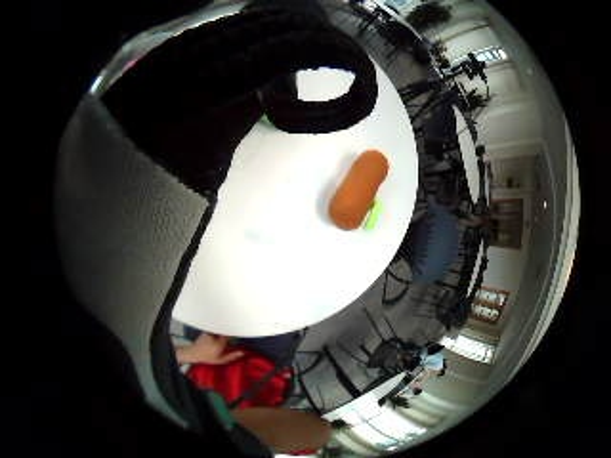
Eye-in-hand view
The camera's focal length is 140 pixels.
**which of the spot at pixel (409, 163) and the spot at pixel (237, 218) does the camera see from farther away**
The spot at pixel (409, 163), it's more distant.

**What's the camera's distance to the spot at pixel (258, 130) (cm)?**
I'd say 25.5 cm.

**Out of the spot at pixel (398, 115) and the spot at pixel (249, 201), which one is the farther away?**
Farther: the spot at pixel (398, 115)

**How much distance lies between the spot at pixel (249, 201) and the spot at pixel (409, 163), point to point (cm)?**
Looks like 49.0 cm.

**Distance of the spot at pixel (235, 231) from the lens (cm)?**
I'd say 27.0 cm.

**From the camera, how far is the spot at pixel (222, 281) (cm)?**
26.6 cm.

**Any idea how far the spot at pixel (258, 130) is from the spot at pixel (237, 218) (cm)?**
18.5 cm

